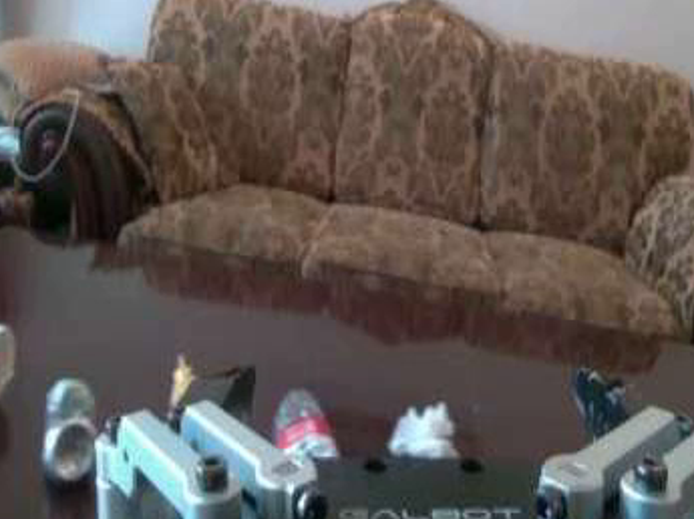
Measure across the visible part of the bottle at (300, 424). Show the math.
Actual size ≈ 7.2 cm
Opposite edges: (274, 424), (328, 424)
Size in pixels = 328 − 274 = 54 px
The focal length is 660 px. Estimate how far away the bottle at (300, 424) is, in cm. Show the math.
Depth = focal length × actual size / size in pixels = 660 × 7.2 / 54 = 88.0 cm
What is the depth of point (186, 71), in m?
2.439
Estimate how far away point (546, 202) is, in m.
2.379
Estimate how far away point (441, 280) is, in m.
1.822
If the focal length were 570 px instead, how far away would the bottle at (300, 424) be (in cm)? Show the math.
Depth = focal length × actual size / size in pixels = 570 × 7.2 / 54 = 76.0 cm
